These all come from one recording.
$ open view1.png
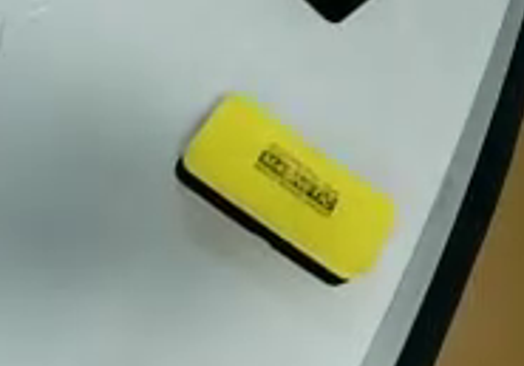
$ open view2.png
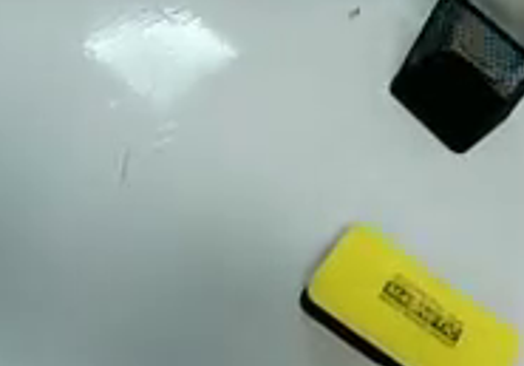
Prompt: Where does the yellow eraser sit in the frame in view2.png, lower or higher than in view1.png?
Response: Lower.

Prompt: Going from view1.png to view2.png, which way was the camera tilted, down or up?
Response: Up.

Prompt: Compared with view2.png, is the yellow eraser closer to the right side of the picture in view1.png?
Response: No.

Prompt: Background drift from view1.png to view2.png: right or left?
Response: Right.

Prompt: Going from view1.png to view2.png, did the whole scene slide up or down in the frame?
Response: Down.

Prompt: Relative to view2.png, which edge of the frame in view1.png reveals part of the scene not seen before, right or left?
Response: Right.

